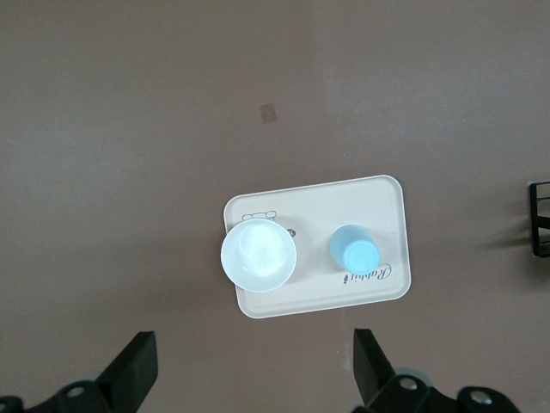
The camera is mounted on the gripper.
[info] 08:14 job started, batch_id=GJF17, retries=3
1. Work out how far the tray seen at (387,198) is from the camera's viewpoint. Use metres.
0.572 m.
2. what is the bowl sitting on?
a white tray
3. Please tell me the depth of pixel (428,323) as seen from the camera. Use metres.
0.599 m.
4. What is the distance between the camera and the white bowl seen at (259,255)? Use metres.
0.567 m.
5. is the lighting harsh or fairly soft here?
the lighting looks fairly soft and a bit dim.
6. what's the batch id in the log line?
the batch id is GJF17.
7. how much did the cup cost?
i can't tell the cup's price from a photo.
